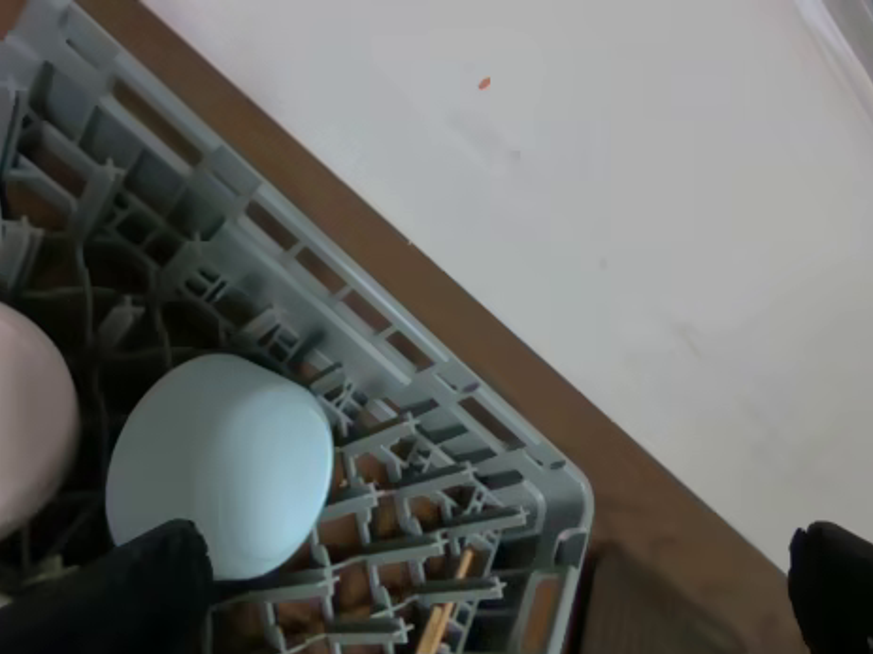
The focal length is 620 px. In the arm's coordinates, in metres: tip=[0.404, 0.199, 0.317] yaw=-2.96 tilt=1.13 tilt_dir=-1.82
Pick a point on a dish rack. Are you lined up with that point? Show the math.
Dish rack: at (78, 206)
Where the gripper would land if lowered vertically: (65, 633)
Error right in the image: about -0.064 m (measured parallel to the ground, though from here the point appears right of the landing spot)
Error up in the image: about 0.217 m
Image right, in the arm's axes = (cos(yaw), sin(yaw)) = (cos(-2.96), sin(-2.96)) = (-0.984, -0.181)
Image up, in the arm's axes = (-sin(yaw), cos(yaw)) = (0.181, -0.984)
Move = error right * image right + error up * image up = -0.064 * (-0.984, -0.181) + 0.217 * (0.181, -0.984) = (0.102, -0.202) m
New position = tip + move = (0.404, 0.199) + (0.102, -0.202) = (0.506, -0.003) m
Distance to move = sqrt(0.102^2 + (-0.202)^2) = 0.226 m
Lined up (within 0.02 m)? 0.226 >= 0.02, so no
